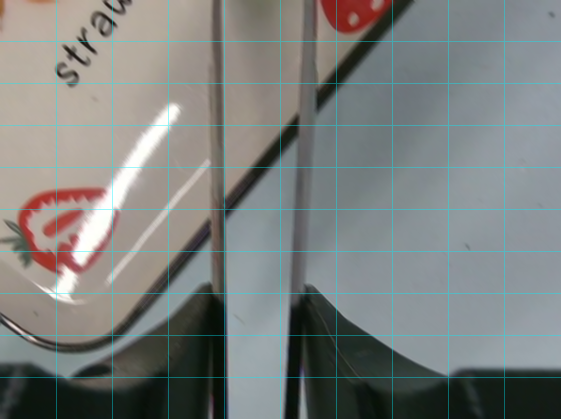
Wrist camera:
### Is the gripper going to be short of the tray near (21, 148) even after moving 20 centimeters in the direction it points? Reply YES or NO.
NO

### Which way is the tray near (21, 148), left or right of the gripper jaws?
Should be left.

